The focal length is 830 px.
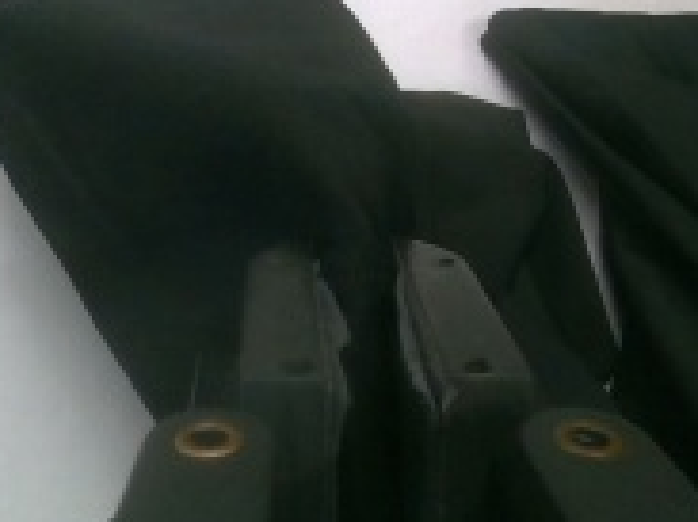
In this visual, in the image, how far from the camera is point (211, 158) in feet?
0.462

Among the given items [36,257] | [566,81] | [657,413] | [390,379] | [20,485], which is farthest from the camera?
[566,81]

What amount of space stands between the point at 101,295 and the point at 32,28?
2.18 inches

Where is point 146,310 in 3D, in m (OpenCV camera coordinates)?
(-0.038, 0.009, 0.150)

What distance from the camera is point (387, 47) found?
24.7cm

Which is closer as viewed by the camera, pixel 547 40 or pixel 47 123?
pixel 47 123

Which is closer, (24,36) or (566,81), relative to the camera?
(24,36)

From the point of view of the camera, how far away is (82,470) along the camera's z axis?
0.511 feet

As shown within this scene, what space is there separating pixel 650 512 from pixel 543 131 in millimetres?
197

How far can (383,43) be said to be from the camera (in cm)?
24.8

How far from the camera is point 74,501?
0.152m

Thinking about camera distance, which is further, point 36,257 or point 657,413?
point 657,413

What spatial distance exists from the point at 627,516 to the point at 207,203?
96 mm

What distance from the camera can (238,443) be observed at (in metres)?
0.070

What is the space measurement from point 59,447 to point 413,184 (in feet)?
0.282

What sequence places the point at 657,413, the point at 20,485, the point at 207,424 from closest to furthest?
the point at 207,424
the point at 20,485
the point at 657,413

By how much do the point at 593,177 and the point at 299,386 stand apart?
18.3 cm

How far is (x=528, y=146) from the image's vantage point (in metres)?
0.218

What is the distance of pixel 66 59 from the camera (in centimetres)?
15.7

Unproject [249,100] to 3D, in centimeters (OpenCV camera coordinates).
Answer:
(-1.7, -2.7, 13.7)

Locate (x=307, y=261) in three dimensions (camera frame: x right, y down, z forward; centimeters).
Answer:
(-0.6, 0.0, 11.7)

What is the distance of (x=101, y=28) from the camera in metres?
0.156

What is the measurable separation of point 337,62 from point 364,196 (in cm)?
5.1
